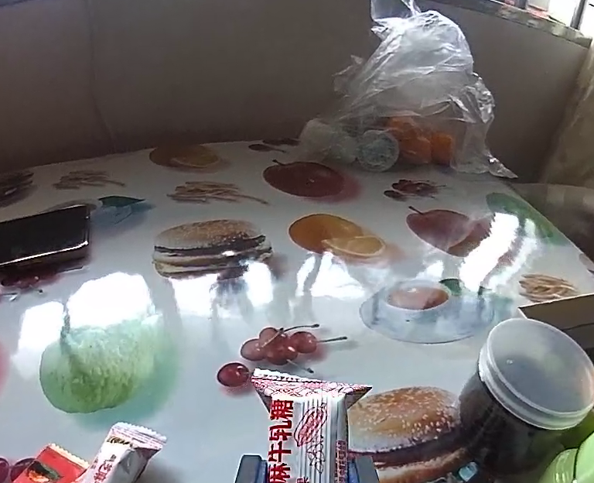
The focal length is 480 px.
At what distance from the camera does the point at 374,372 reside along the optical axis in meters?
0.281

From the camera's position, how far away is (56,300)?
30.9cm

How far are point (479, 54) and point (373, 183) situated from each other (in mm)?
328

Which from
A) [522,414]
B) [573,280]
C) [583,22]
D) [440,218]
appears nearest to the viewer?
[522,414]

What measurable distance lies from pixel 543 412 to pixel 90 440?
0.232 meters

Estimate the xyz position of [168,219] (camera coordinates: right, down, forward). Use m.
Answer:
(-0.111, -0.022, 0.407)

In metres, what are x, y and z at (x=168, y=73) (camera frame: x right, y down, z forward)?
(-0.149, -0.207, 0.533)

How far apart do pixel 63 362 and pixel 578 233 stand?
2.273 feet

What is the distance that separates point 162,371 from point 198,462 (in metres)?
0.066

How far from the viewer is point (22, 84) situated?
1.541 ft

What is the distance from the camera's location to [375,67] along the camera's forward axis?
475mm

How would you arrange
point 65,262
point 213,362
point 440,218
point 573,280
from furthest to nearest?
point 440,218 → point 573,280 → point 65,262 → point 213,362

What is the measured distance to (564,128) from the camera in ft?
2.340

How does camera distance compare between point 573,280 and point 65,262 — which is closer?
point 65,262

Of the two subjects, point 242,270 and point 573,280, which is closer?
point 242,270

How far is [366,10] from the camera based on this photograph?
1.857ft

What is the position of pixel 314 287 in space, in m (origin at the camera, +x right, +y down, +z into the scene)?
(0.013, 0.033, 0.345)

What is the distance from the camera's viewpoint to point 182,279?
33.8 cm

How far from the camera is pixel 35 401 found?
23.6 cm

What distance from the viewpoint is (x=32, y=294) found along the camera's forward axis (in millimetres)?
312

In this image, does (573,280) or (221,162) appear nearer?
(573,280)

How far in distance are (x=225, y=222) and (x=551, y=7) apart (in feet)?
2.419

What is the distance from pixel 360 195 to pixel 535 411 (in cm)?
31.0
